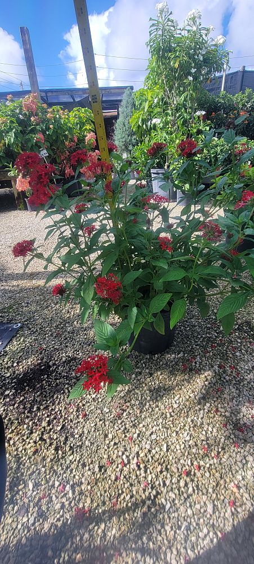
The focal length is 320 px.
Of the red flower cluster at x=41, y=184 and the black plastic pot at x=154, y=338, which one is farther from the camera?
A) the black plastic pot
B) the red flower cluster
A

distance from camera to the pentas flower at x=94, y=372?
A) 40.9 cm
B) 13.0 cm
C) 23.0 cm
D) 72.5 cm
D

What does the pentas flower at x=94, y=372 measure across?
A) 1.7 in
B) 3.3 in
B

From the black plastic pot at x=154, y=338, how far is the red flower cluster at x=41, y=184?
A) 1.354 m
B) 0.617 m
B

